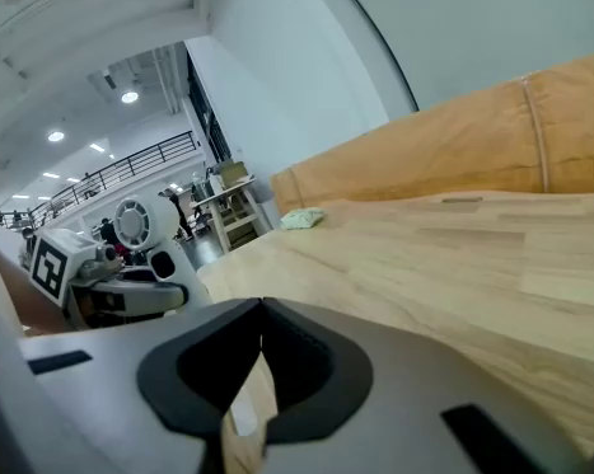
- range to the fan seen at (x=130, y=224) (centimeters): 15
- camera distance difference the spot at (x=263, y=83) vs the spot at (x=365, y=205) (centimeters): 30
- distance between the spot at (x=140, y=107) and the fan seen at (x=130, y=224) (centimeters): 705
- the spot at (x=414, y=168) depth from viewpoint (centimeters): 59
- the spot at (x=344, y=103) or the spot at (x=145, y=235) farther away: spot at (x=344, y=103)
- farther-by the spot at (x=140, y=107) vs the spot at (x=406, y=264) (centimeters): 350
